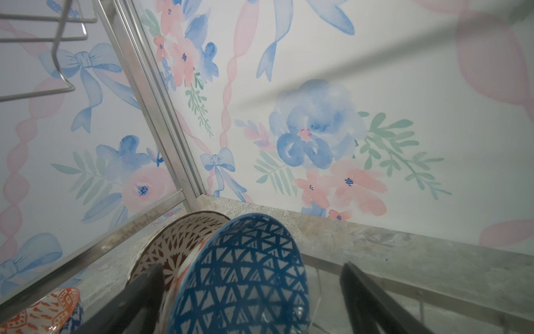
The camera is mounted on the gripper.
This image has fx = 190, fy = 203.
Q1. How should the jaws travel relative to themselves to get to the blue lattice bowl seen at (243, 289)? (Unit: centimetres)
A1. Left 0.6 cm, then down 6.9 cm, then forward 3.6 cm

